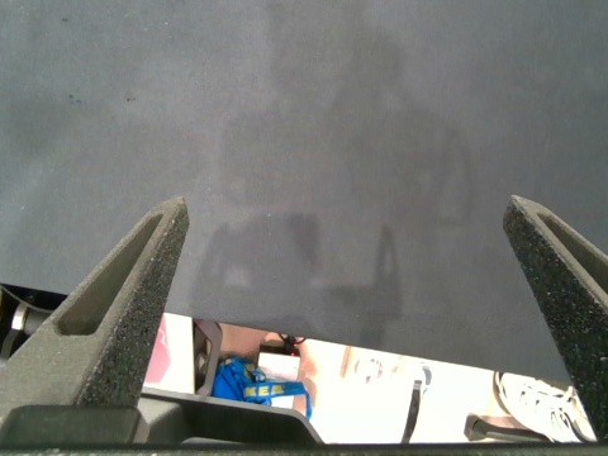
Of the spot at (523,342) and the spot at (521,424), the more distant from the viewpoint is the spot at (521,424).
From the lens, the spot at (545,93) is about 0.271 metres away.
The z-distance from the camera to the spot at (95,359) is 0.070 metres.
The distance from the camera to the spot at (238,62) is 0.251 metres.
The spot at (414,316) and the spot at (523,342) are 0.081 metres apart.
